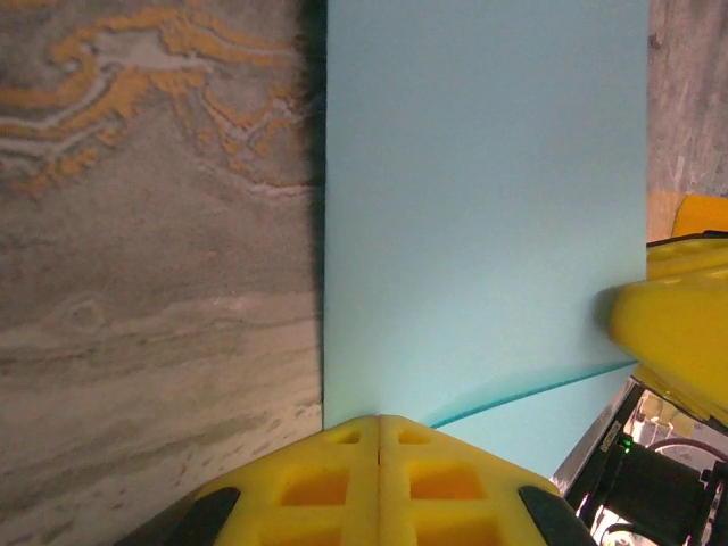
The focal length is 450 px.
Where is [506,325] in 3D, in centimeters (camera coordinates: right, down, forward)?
(3.3, 1.3, 10.8)

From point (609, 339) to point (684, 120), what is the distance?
202 millimetres

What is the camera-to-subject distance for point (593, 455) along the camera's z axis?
36.0 cm

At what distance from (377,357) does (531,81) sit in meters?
0.065

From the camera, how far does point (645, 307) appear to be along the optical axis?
109 mm

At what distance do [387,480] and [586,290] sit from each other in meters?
0.084

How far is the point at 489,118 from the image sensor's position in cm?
8.6

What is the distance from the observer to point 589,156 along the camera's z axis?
0.369 ft

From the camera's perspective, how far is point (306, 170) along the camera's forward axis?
0.208 ft

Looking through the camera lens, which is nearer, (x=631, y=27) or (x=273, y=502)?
(x=273, y=502)

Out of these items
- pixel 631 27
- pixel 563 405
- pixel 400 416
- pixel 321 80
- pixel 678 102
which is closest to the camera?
pixel 321 80

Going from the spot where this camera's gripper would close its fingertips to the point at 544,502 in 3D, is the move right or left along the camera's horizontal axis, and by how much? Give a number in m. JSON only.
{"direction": "right", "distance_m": 0.022}

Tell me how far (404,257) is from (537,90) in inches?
1.88

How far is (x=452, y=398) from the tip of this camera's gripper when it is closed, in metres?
0.021

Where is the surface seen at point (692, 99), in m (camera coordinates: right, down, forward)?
(0.190, -0.102, 0.259)

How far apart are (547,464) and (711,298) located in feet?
0.242

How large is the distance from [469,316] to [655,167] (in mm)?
200

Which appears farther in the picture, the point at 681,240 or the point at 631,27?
the point at 681,240

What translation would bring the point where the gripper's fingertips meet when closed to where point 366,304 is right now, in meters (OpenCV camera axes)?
(-0.002, -0.030, -0.014)

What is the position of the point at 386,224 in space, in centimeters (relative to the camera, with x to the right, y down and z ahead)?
(0.3, -0.8, 7.6)

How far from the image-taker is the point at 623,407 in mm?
410

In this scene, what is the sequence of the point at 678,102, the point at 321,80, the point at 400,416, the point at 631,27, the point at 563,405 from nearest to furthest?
the point at 321,80 → the point at 400,416 → the point at 631,27 → the point at 563,405 → the point at 678,102

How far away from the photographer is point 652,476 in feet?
1.145

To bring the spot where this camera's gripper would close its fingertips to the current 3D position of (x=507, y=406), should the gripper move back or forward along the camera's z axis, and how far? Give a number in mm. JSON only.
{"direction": "forward", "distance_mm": 25}

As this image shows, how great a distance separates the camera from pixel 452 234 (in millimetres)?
88

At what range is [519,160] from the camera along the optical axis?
9.6 centimetres

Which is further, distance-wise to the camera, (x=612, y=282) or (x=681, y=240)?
(x=681, y=240)
